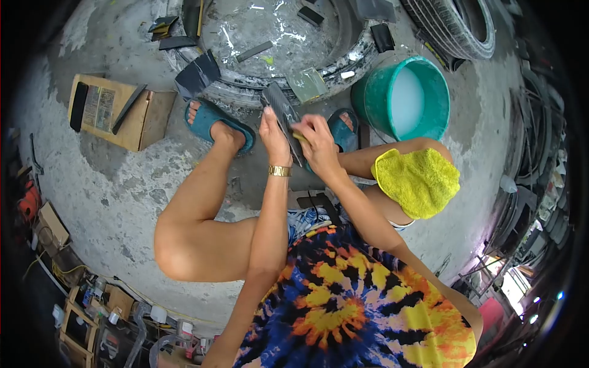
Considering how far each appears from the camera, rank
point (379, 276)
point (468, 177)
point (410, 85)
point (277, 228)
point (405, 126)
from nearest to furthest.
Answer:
point (379, 276)
point (277, 228)
point (410, 85)
point (405, 126)
point (468, 177)

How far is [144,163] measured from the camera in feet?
1.85

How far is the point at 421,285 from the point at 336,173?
26.5 cm

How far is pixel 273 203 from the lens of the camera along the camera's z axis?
0.37 meters

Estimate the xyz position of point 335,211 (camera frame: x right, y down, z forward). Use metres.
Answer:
(0.107, 0.077, 0.469)

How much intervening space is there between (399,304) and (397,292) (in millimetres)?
22

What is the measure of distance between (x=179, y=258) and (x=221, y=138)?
35.1 centimetres

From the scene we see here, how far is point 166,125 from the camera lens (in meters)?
0.53

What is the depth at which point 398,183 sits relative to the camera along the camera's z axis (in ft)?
1.10

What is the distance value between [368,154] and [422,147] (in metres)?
0.15

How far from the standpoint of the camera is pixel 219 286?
0.96 m

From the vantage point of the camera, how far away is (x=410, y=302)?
0.578ft

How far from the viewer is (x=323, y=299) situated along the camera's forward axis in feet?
0.76

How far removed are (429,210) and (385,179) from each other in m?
0.12

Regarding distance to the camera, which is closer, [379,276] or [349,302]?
[349,302]

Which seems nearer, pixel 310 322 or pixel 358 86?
pixel 310 322

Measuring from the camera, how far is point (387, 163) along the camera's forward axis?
1.140ft

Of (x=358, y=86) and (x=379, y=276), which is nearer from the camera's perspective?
(x=379, y=276)

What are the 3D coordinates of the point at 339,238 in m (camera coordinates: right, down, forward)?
(0.095, 0.118, 0.368)

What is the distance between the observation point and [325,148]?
0.35 m

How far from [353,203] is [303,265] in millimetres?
160

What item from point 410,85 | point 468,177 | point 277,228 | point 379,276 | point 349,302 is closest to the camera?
point 349,302

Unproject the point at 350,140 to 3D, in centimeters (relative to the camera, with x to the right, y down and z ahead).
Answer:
(19.9, -14.6, 63.4)
